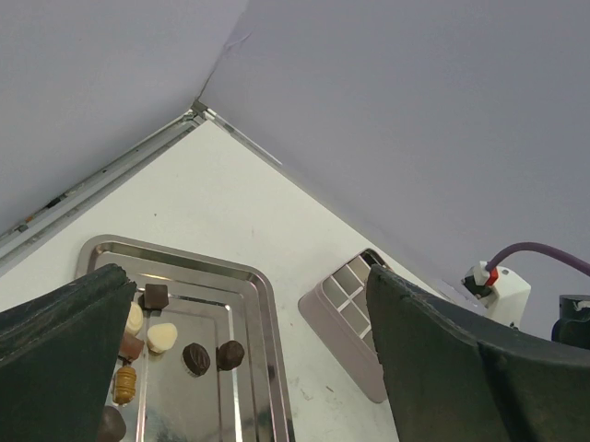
Prompt: Based on this photo, what's the distance between the silver tray located at (256, 285) and the chocolate located at (162, 337)? Use cm.
Response: 17.2

Prompt: What's the extra depth of the spot at pixel (417, 67) beyond the silver tray located at (256, 285)? Use cm.
Response: 9.4

Prompt: How far away does the chocolate located at (162, 337) sit from the point where this was shot? Use cm.
Response: 42.1

Prompt: Work out how far the spot at pixel (500, 350) is from the camera's viewpoint. Use cm.
Response: 7.4

Prompt: If I'm looking through this camera, how far away is the spot at pixel (493, 270)? Use cm.
Response: 41.4

Prompt: Next: depth of the spot at pixel (466, 251) minus depth of the spot at pixel (22, 234). Use cm.
Response: 35.6

